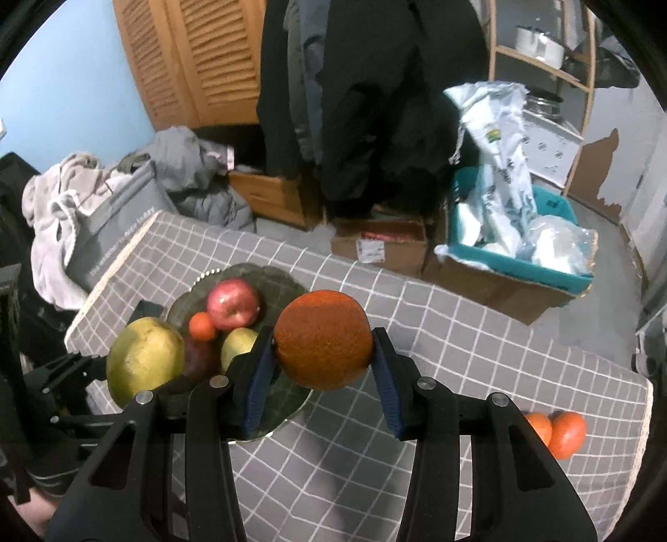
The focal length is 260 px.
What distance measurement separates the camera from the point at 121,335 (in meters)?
0.13

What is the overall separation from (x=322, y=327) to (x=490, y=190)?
0.48 m

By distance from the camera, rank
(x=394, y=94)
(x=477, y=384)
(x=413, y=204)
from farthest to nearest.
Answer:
(x=413, y=204)
(x=394, y=94)
(x=477, y=384)

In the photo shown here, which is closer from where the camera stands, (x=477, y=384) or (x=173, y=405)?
(x=173, y=405)

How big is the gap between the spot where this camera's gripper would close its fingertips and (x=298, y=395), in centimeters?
14.7

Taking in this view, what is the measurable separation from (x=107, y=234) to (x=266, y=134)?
45.6 cm

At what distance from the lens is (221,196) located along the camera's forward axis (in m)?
0.87

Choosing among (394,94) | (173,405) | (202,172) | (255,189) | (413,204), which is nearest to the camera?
(173,405)

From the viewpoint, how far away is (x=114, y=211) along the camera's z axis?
1.400 feet

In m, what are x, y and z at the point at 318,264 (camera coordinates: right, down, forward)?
(-0.006, -0.007, 0.375)

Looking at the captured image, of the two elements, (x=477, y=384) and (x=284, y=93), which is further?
(x=284, y=93)

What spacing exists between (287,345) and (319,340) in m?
0.01

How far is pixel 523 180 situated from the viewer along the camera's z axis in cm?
42.3

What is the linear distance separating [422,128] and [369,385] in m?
0.48

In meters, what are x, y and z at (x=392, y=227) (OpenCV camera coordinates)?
(0.211, -0.127, 0.747)

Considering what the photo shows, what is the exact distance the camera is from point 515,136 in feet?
1.21

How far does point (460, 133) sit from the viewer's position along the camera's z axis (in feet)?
1.14

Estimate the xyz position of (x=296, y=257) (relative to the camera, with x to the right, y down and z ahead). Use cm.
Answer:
(-4.0, -1.8, 38.9)

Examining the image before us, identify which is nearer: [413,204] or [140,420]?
[140,420]

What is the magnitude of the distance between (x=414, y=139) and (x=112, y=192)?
67.7 centimetres

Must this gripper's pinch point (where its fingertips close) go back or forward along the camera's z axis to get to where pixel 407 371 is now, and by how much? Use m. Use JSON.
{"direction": "back", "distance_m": 0.048}

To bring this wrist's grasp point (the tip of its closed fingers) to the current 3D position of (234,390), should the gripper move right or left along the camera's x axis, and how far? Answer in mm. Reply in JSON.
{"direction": "left", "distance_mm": 29}

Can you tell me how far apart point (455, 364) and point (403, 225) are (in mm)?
531

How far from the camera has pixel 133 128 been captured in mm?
780

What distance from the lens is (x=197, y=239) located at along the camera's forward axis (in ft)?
1.47

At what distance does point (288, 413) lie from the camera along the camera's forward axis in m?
0.23

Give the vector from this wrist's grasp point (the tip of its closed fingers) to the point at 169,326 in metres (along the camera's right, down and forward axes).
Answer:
(-0.106, 0.003, 0.022)
